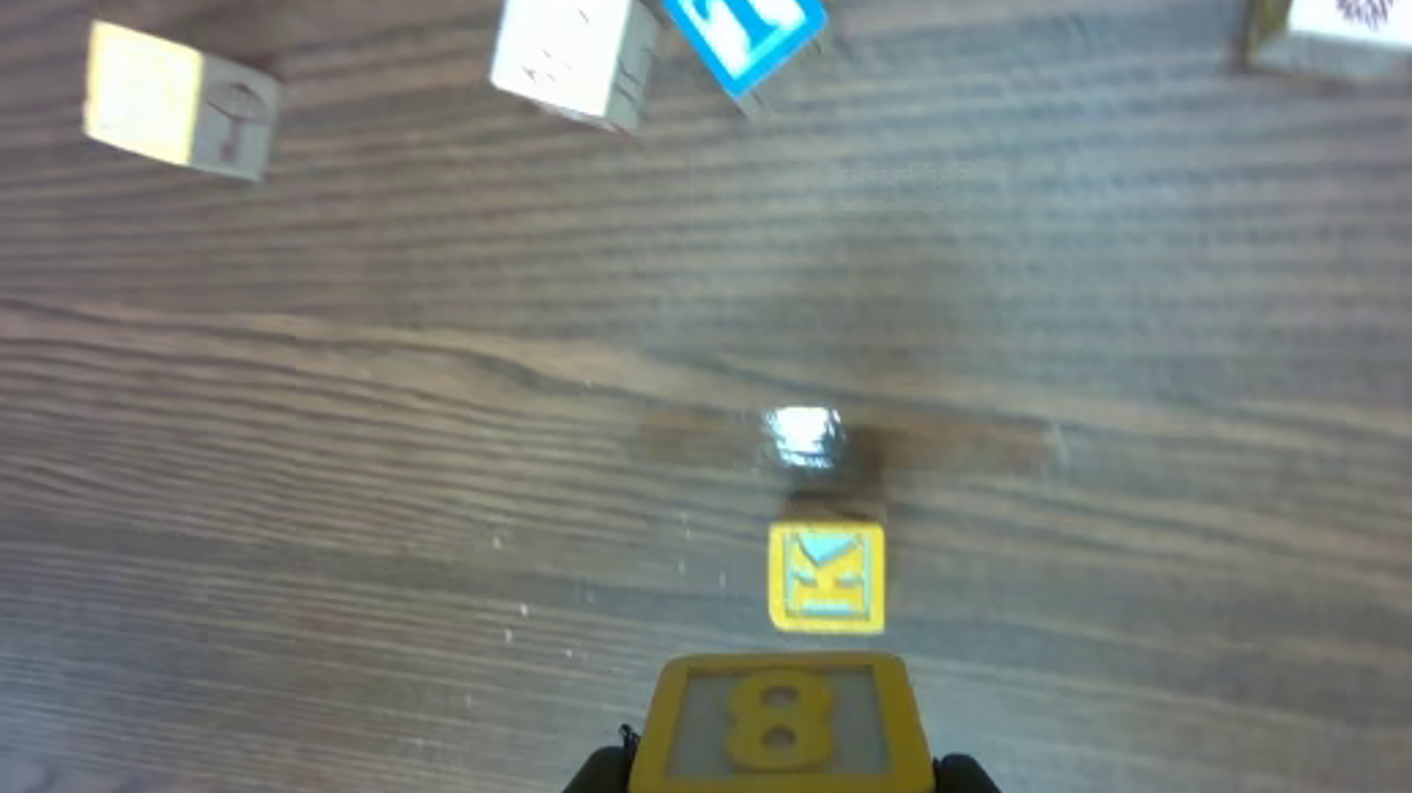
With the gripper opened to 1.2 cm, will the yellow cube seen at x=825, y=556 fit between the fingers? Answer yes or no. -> no
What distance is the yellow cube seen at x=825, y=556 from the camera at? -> 23.3 cm
